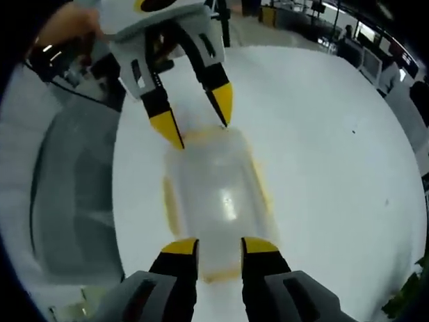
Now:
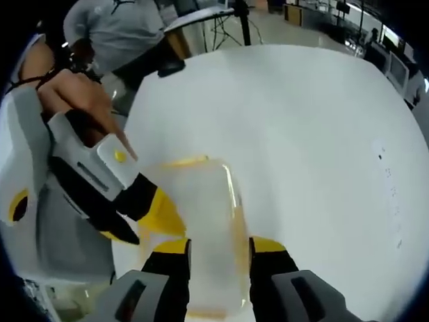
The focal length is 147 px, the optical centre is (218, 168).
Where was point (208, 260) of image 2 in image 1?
[224, 228]
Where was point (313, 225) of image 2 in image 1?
[307, 184]
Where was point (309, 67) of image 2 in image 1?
[286, 64]
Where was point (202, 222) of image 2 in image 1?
[213, 192]
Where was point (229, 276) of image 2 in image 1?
hidden
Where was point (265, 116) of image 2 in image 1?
[254, 103]
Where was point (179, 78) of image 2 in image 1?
[170, 76]
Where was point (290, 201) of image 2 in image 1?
[285, 166]
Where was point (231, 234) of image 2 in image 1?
[241, 198]
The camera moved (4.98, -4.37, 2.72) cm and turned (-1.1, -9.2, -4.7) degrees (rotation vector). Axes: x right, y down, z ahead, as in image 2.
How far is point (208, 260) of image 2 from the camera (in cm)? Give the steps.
Same point in image 1: (224, 228)
Lens distortion: too large to triangulate
Depth ≈ 18.1 cm
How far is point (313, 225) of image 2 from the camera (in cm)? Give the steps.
Same point in image 1: (307, 184)
Lens distortion: too large to triangulate
Depth ≈ 16.8 cm
